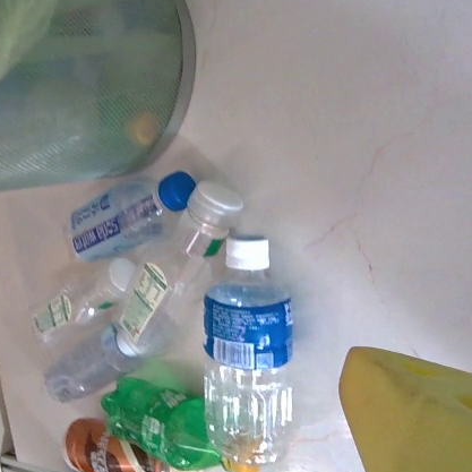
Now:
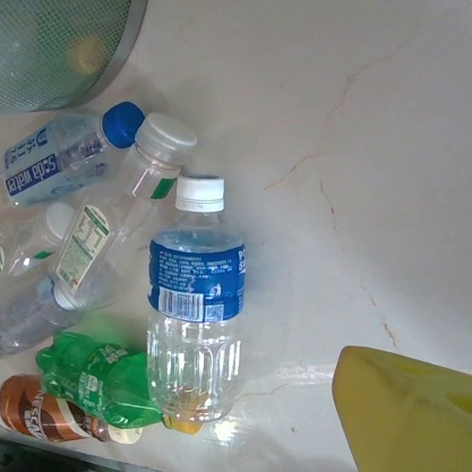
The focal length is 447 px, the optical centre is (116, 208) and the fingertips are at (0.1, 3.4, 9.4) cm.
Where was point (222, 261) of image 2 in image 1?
[270, 314]
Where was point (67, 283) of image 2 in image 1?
[129, 332]
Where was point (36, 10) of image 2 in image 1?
[102, 98]
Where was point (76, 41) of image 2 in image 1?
[134, 119]
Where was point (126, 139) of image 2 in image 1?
[179, 204]
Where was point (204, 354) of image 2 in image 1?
[257, 400]
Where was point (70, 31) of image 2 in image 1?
[129, 111]
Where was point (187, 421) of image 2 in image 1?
[244, 464]
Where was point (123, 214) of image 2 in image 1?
[179, 270]
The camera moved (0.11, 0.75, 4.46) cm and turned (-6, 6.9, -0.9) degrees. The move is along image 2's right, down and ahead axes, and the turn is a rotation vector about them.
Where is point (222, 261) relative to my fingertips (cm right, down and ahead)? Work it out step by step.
Same point in image 1: (270, 314)
Lens distortion: small
Corrected for the turn = (270, 314) rotated by (6, -6.9, 0.9) degrees = (208, 265)
Shift in x = 208 - 222 = -14 px
Pixels from centre = 208 - 116 = 92 px
Depth = (focal length × move right - pixels from centre × move ahead) / shift = (447 × 0.11 - 92 × 4.46) / (-14) = (49.17 - 410.32) / (-14) = -361.15 / (-14) = 25.8 cm
Right of the camera = (x - centre x) × depth / focal length = (222 - 116) × 25.8 / 447 = 6.1 cm
Down from the camera = (y - centre y) × depth / focal length = (261 - 208) × 25.8 / 447 = 3.1 cm
Offset = (right, down, depth) - fingertips = (6.1, 3.1, 25.8) - (0.1, 3.4, 9.4) = (6.0, -0.3, 16.4) cm
Between the fingers? no
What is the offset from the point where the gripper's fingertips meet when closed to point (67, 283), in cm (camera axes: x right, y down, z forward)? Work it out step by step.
Same point in image 1: (129, 332)
Lens distortion: small
Corrected for the turn = (129, 332) rotated by (6, -6.9, 0.9) degrees = (74, 283)
Shift in x = 74 - 67 = 7 px, too small to triangulate
Estimated depth ≈ 35.6 cm
Right of the camera = (x - centre x) × depth / focal length = (67 - 116) × 35.6 / 447 = -3.9 cm
Down from the camera = (y - centre y) × depth / focal length = (283 - 208) × 35.6 / 447 = 6.0 cm
Offset = (right, down, depth) - fingertips = (-3.9, 6.0, 35.6) - (0.1, 3.4, 9.4) = (-4.0, 2.6, 26.2) cm
Between the fingers? no
